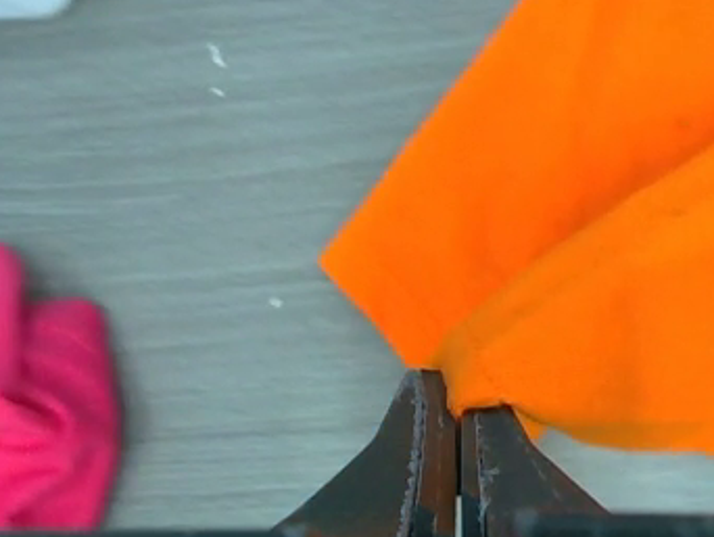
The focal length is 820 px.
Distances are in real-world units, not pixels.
The segment joining pixel (506, 86) and pixel (637, 161) has a length of 6.5 cm.
The segment joining pixel (337, 253) and pixel (124, 243) has a length of 9.9 cm.
The segment joining pixel (180, 228) and pixel (497, 502) has a length of 31.2 cm.
